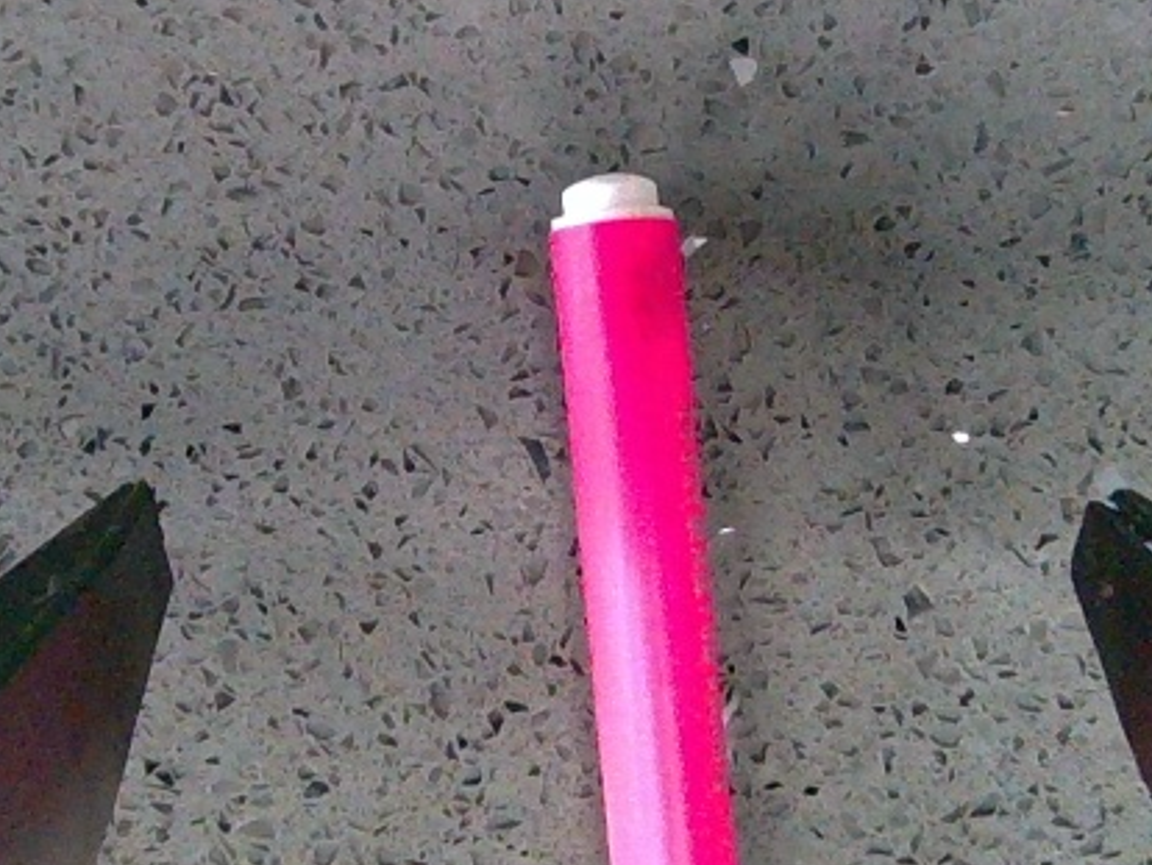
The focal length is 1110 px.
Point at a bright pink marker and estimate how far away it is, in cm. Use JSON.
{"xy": [641, 566], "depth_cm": 12.7}
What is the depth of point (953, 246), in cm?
13.8
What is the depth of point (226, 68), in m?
0.148
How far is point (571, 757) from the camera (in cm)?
13.8
